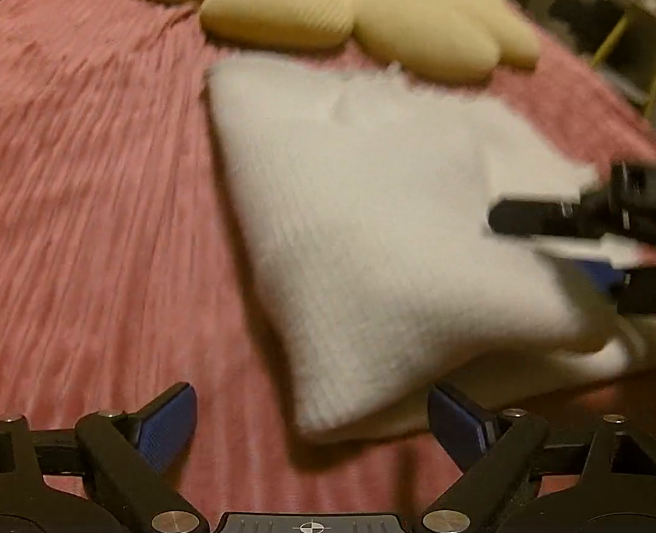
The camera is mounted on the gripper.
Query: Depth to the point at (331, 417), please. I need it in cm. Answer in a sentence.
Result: The range from the camera to the point at (331, 417) is 14.5 centimetres.
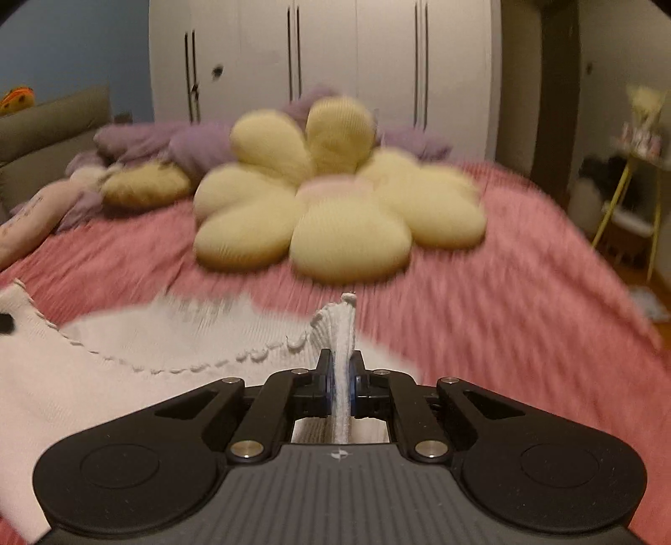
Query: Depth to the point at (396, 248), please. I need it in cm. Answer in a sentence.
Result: The range from the camera to the point at (396, 248) is 36.2 centimetres.
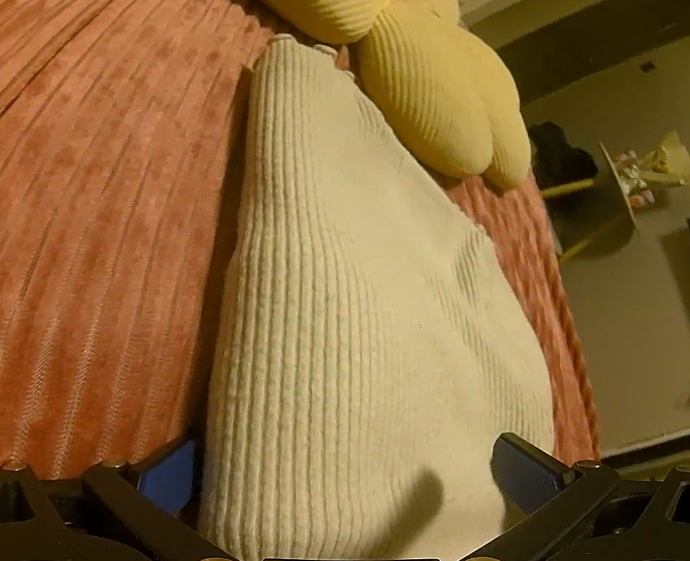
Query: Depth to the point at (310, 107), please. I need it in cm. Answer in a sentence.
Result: The range from the camera to the point at (310, 107) is 20.0 centimetres.
